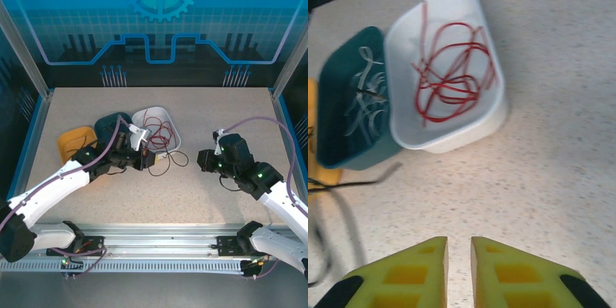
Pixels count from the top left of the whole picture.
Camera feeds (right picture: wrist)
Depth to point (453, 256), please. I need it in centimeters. approximately 31.9 centimeters
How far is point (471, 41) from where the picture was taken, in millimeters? approximately 401 millimeters
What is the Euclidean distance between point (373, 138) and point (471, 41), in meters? approximately 0.232 meters
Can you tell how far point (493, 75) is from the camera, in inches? approximately 14.5 inches
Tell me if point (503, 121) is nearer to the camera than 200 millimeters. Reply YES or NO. NO
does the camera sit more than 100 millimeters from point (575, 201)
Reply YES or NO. YES
